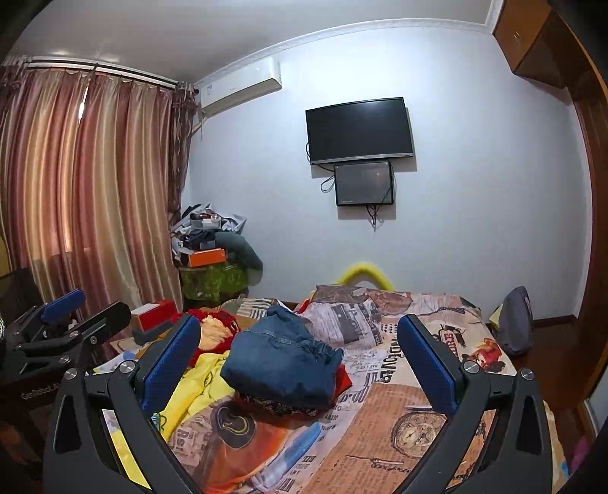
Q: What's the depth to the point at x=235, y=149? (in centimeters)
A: The camera is 191.1 cm from the point at x=235, y=149.
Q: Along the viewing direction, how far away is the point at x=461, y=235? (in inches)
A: It's roughly 51.7 in from the lens.
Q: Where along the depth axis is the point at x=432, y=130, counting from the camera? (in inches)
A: About 49.2 in.
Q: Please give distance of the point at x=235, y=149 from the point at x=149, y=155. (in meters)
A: Straight line: 0.791 m.
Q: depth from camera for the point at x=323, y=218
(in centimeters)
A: The point at x=323, y=218 sits about 171.1 cm away.
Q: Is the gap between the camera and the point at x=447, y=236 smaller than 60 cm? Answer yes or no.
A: no
